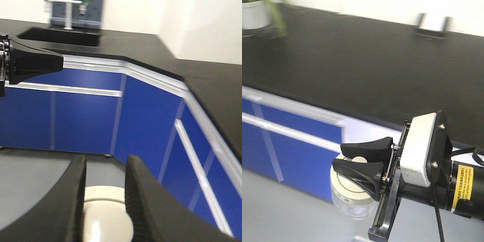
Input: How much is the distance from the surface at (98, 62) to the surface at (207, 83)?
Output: ~58 cm
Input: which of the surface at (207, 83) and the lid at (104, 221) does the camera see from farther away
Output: The surface at (207, 83) is further.
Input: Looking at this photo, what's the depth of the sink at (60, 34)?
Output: The sink at (60, 34) sits about 174 cm away.
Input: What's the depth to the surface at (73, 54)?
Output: Approximately 132 cm.
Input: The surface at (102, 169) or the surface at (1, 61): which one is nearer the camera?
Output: Going with the surface at (1, 61).
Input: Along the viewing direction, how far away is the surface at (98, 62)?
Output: Roughly 134 cm.
